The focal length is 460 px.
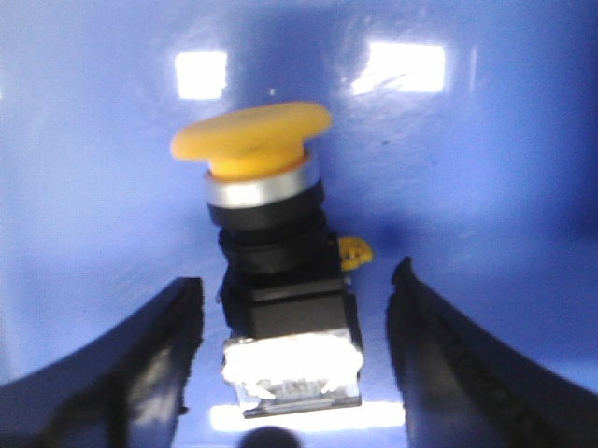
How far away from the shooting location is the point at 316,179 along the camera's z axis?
114 millimetres

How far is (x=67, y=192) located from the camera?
5.78 inches

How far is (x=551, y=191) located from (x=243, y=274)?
3.72 inches

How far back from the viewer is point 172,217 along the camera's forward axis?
0.148m

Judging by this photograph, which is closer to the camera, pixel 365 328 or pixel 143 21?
pixel 143 21

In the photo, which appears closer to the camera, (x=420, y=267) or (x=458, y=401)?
(x=458, y=401)

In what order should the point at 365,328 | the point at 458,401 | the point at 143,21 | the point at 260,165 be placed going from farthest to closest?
the point at 365,328, the point at 143,21, the point at 260,165, the point at 458,401

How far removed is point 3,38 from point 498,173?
5.91 inches

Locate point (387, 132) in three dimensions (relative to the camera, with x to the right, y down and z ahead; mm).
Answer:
(26, -21, 137)

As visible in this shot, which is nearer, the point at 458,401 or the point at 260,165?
the point at 458,401

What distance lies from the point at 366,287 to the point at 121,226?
0.269 ft

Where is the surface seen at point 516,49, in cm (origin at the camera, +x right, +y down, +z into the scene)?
(6.0, -4.3, 12.8)

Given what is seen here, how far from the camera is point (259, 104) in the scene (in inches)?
5.36

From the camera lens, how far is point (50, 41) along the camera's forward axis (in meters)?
0.134

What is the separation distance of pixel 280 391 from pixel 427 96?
3.63 inches

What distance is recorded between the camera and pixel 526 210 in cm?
14.0

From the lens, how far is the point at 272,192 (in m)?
0.107

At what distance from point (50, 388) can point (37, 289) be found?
100 millimetres

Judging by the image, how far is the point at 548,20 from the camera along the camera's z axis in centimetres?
12.6

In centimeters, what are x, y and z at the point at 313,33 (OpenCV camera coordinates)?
(0.4, -4.8, 13.0)

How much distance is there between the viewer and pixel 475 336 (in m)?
0.087

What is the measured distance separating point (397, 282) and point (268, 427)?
0.287ft

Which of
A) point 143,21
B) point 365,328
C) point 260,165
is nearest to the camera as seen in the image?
point 260,165
